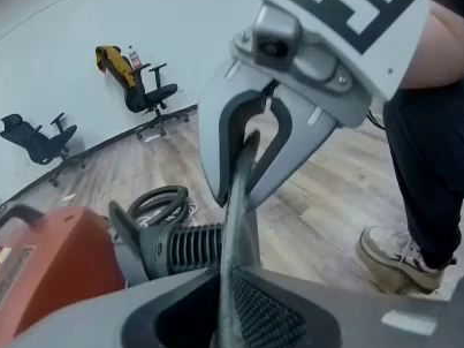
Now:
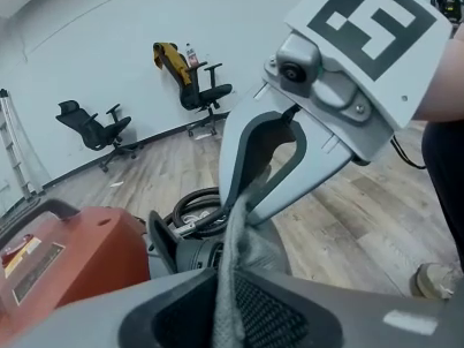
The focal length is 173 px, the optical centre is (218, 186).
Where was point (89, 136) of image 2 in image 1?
[35, 150]
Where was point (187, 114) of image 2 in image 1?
[134, 117]
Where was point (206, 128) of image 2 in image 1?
[155, 129]
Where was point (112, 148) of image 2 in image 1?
[60, 160]
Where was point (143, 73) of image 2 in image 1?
[86, 78]
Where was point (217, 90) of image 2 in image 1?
[162, 90]
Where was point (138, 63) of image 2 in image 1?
[81, 69]
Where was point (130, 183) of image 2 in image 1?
[82, 194]
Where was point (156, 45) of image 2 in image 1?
[98, 49]
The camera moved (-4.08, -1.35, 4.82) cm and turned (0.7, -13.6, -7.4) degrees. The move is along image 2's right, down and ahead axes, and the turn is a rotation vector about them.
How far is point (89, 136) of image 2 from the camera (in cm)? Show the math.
Match in image 1: (35, 150)
Lens distortion: too large to triangulate
Depth by eye ≈ 211.7 cm
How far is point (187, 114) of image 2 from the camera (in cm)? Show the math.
Match in image 1: (134, 117)
Lens distortion: too large to triangulate
Depth by eye ≈ 269.7 cm
